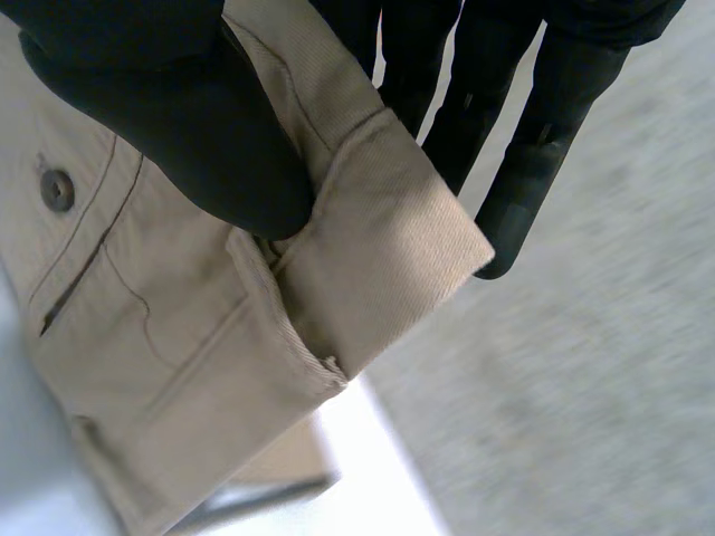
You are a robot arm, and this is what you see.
What distance separates the spot at (499,337) from the camera?
~54.6 cm
Estimate the camera's range to the spot at (401,351).
~57.6 cm
Say the depth of the spot at (532,451).
~53.5 cm
Tell me the distance between the spot at (659,508) and the spot at (371,423).
~34.5 cm
